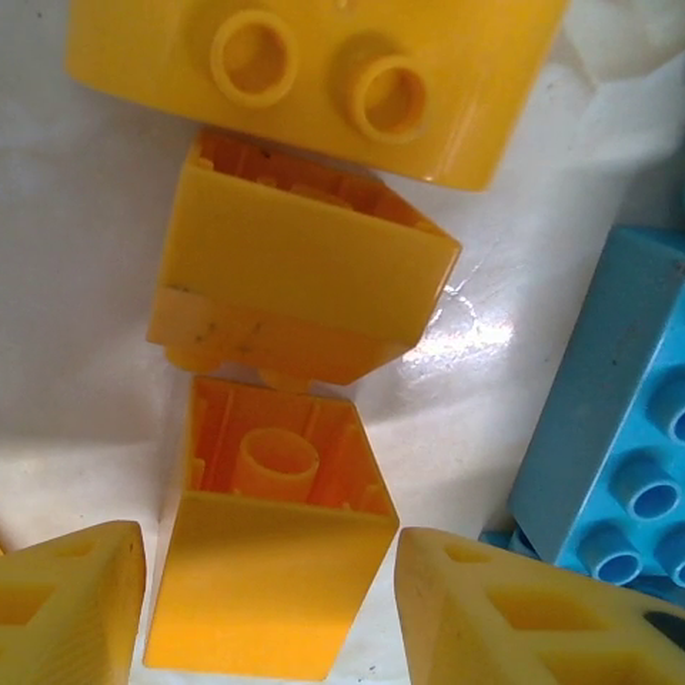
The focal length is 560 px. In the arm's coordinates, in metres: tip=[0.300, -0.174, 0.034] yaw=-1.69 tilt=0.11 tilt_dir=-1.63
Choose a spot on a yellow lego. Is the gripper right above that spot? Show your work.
Yellow lego: at (284, 527)
Going straight down, the gripper lands at: (272, 552)
Gap right in the picture ≈ 0.000 m
Gap up in the picture ≈ 0.014 m
Picture right, in the arm's axes = (cos(yaw), sin(yaw)) = (cos(-1.69), sin(-1.69)) = (-0.119, -0.993)
Picture up, in the arm's axes = (-sin(yaw), cos(yaw)) = (0.993, -0.119)
Move = gap right × picture right + gap up × picture up = 0.000 × (-0.119, -0.993) + 0.014 × (0.993, -0.119) = (0.014, -0.002) m
New position = tip + move = (0.300, -0.174) + (0.014, -0.002) = (0.314, -0.176) m
Length of the move = √(0.014² + (-0.002)²) = 0.014 m
Lined up (within 0.02 m)? 0.014 < 0.02, so yes
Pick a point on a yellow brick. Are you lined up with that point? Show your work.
Yellow brick: at (401, 86)
Going straight down, the gripper lands at: (272, 552)
Gap right in the picture ≈ 0.014 m
Gap up in the picture ≈ 0.071 m
Picture right, in the arm's axes = (cos(yaw), sin(yaw)) = (cos(-1.69), sin(-1.69)) = (-0.119, -0.993)
Picture up, in the arm's axes = (-sin(yaw), cos(yaw)) = (0.993, -0.119)
Move = gap right × picture right + gap up × picture up = 0.014 × (-0.119, -0.993) + 0.071 × (0.993, -0.119) = (0.069, -0.022) m
New position = tip + move = (0.300, -0.174) + (0.069, -0.022) = (0.369, -0.196) m
Length of the move = √(0.069² + (-0.022)²) = 0.072 m
Lined up (within 0.02 m)? 0.072 ≥ 0.02, so no
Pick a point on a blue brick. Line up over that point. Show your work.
Blue brick: at (624, 491)
Going straight down, the gripper lands at: (272, 552)
Gap right in the picture ≈ 0.060 m
Gap up in the picture ≈ 0.008 m
Picture right, in the arm's axes = (cos(yaw), sin(yaw)) = (cos(-1.69), sin(-1.69)) = (-0.119, -0.993)
Picture up, in the arm's axes = (-sin(yaw), cos(yaw)) = (0.993, -0.119)
Move = gap right × picture right + gap up × picture up = 0.060 × (-0.119, -0.993) + 0.008 × (0.993, -0.119) = (0.001, -0.061) m
New position = tip + move = (0.300, -0.174) + (0.001, -0.061) = (0.301, -0.235) m
Length of the move = √(0.001² + (-0.061)²) = 0.061 m
Lined up to begin with (within 0.02 m)? 0.061 ≥ 0.02, so no
